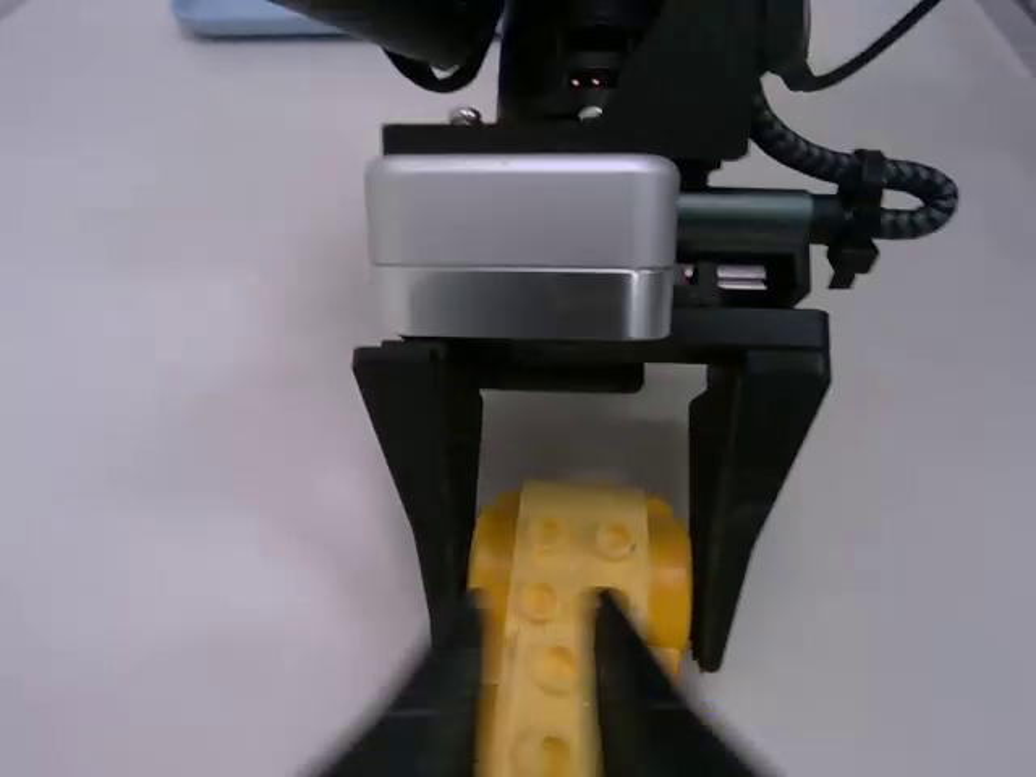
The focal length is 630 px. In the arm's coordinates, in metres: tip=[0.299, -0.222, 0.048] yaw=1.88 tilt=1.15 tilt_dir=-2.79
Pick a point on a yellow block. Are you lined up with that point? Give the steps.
Yellow block: at (556, 543)
Going straight down, the gripper lands at: (558, 704)
Error right in the image ≈ 0.001 m
Error up in the image ≈ 0.035 m
Image right, in the arm's axes = (cos(yaw), sin(yaw)) = (cos(1.88), sin(1.88)) = (-0.304, 0.953)
Image up, in the arm's axes = (-sin(yaw), cos(yaw)) = (-0.953, -0.304)
Move = error right * image right + error up * image up = 0.001 * (-0.304, 0.953) + 0.035 * (-0.953, -0.304) = (-0.034, -0.010) m
New position = tip + move = (0.299, -0.222) + (-0.034, -0.010) = (0.265, -0.232) m
Distance to move = sqrt((-0.034)^2 + (-0.010)^2) = 0.035 m
Lined up (within 0.02 m)? 0.035 >= 0.02, so no
